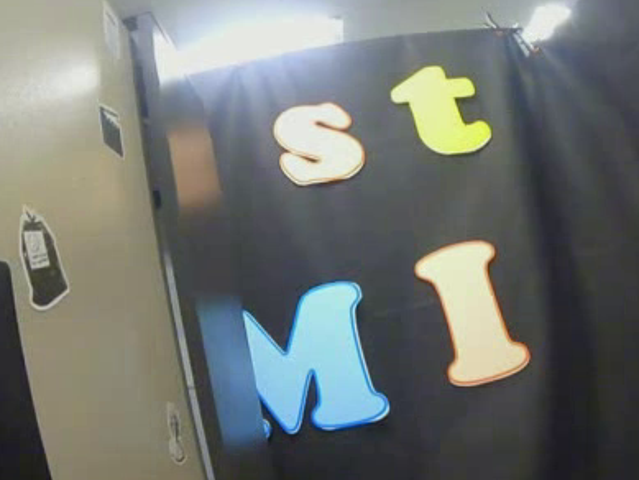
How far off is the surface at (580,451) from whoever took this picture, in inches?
Around 33 inches
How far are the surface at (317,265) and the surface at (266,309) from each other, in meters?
Around 0.14 meters
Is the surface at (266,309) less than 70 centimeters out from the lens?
No
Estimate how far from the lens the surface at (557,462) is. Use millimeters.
Around 842 millimeters
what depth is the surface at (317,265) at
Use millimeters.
Around 1007 millimeters
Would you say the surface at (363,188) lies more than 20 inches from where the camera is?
Yes
